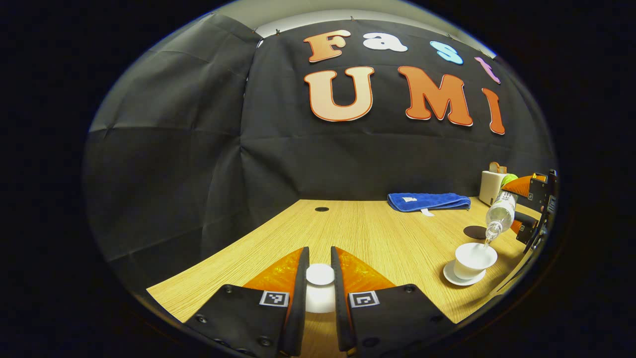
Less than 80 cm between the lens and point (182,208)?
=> yes
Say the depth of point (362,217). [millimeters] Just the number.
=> 527
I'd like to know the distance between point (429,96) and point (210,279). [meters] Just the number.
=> 0.956
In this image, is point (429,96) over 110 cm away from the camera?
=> no
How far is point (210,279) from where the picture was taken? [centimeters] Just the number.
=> 17.0
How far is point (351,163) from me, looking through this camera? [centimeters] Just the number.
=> 68.6
